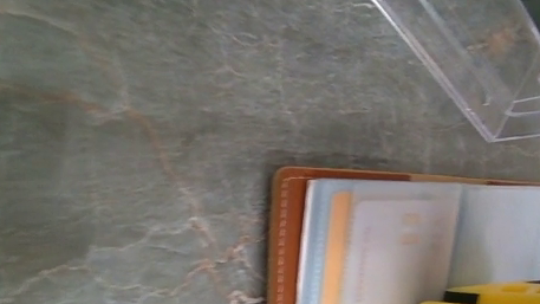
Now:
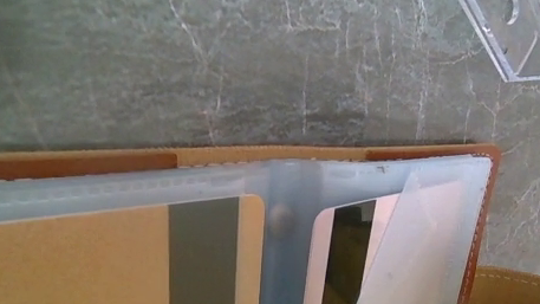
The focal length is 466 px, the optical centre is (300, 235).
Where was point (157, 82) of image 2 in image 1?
[274, 140]
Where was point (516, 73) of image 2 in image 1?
[495, 136]
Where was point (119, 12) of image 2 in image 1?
[259, 106]
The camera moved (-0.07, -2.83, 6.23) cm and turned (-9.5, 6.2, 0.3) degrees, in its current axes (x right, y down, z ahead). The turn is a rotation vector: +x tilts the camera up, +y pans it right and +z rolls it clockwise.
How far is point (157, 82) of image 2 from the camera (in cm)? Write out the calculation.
Match in image 1: (274, 140)
Lens distortion: small
Without the rotation = (274, 140) rotated by (9.5, -6.2, -0.3) degrees = (219, 54)
Disparity in x = 219 - 157 = 62 px
Pixels from centre = 219 - 300 = -81 px
Depth = (focal length * move right - pixels from centre * move ahead) / disparity = (466 * (-0.07) - (-81) * 6.23) / 62 = (-32.62 - (-504.63)) / 62 = 472.01 / 62 = 7.6 cm
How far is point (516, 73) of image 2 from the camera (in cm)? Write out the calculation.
Match in image 1: (495, 136)
Lens distortion: small
Without the rotation = (495, 136) rotated by (9.5, -6.2, -0.3) degrees = (445, 56)
Disparity in x = 445 - 516 = -71 px
Pixels from centre = 445 - 300 = 145 px
Depth = (focal length * move right - pixels from centre * move ahead) / disparity = (466 * (-0.07) - 145 * 6.23) / (-71) = (-32.62 - 903.35) / (-71) = -935.97 / (-71) = 13.2 cm
